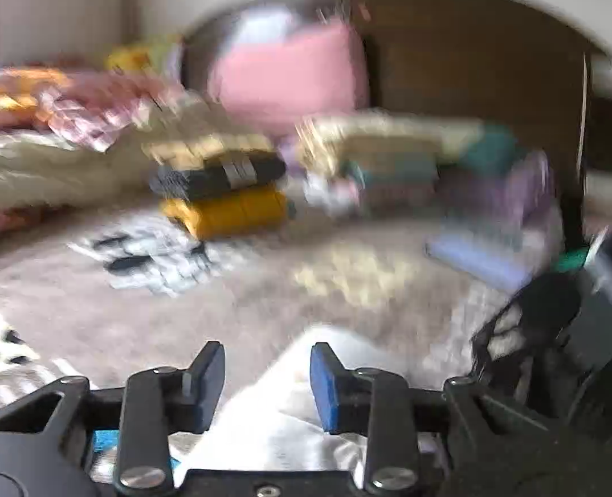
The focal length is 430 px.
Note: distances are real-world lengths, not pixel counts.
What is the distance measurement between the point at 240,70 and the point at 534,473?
4.645 ft

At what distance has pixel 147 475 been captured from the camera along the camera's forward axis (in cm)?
5.7

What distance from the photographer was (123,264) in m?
0.554

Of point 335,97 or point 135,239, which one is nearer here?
point 135,239

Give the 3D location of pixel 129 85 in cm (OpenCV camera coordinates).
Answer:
(-47.0, -44.5, 101.6)

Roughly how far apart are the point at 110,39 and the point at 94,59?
14.3 centimetres

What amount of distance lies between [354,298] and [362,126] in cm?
35.0

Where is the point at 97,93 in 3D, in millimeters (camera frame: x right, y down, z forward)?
(-511, -392, 912)

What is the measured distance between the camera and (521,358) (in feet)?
0.769

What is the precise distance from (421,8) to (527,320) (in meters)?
1.119

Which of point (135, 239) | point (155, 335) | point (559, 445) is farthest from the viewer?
point (135, 239)

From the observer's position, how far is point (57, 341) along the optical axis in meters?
0.385

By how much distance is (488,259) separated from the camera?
571mm

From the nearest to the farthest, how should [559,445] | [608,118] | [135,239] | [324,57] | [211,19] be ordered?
[559,445]
[135,239]
[608,118]
[324,57]
[211,19]

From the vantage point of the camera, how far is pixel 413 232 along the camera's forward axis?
666 millimetres

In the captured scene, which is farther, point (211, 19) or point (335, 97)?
point (211, 19)

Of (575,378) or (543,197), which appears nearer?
(575,378)

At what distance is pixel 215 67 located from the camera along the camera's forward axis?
57.46 inches

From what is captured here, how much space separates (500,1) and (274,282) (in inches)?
40.40

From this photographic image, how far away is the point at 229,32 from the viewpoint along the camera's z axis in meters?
1.422

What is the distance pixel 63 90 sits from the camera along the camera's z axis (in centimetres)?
85.5

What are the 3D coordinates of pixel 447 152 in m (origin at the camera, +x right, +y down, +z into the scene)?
(0.291, -0.195, 0.817)

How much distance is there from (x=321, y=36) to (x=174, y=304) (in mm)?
991
